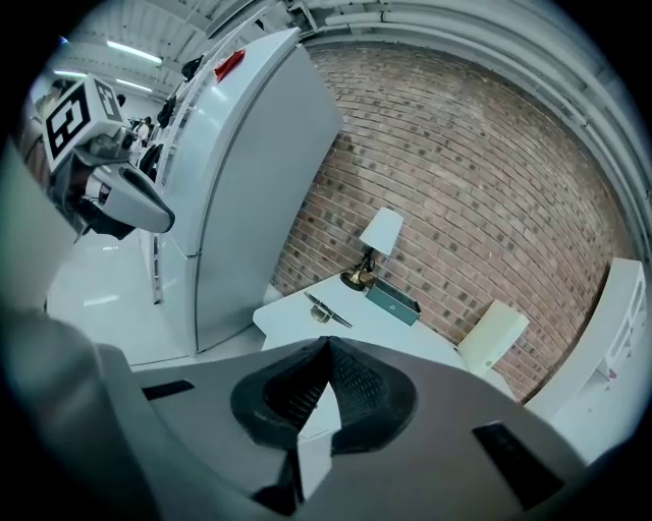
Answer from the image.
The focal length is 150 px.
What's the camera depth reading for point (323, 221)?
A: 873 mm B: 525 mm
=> A
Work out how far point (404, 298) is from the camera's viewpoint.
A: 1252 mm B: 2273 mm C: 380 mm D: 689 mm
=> D
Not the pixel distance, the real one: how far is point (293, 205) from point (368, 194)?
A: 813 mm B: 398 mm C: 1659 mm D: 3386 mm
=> B
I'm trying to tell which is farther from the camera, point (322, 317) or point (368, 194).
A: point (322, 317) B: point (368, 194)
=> B
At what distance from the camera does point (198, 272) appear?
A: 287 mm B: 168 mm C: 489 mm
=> C
